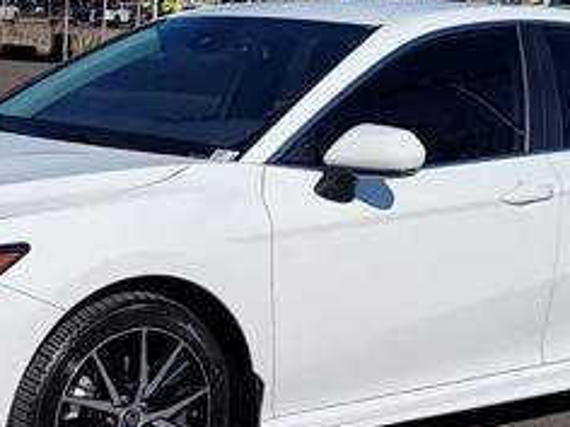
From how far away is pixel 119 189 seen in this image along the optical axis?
4.00 meters

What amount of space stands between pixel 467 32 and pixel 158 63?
1151 millimetres

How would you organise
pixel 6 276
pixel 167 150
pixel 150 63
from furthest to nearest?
pixel 150 63, pixel 167 150, pixel 6 276

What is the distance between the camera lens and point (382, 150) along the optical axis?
4.22m

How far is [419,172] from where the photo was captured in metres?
4.61

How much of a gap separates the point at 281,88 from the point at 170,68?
1.91 feet

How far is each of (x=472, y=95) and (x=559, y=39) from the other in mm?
587

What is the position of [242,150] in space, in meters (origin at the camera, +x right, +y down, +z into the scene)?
(-0.13, -0.20, 4.34)

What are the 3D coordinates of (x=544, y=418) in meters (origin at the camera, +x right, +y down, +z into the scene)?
(1.06, 0.84, 5.62)

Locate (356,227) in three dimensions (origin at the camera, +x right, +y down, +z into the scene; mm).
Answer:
(227, 47, 4391)

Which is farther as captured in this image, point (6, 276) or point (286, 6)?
point (286, 6)

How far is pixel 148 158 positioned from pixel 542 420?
2.21m

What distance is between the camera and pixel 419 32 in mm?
4862

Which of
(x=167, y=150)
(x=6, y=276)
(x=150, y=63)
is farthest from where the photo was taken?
(x=150, y=63)

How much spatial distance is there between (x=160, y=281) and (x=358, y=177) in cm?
81

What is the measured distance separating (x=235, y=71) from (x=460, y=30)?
2.72 ft

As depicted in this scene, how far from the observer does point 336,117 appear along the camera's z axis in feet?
14.9

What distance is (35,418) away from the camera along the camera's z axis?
3.76 m

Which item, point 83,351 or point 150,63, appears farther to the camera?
point 150,63

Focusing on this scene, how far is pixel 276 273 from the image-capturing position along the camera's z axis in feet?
13.9

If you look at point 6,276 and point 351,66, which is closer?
point 6,276

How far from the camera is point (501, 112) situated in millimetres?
5009

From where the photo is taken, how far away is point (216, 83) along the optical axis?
4.88 m
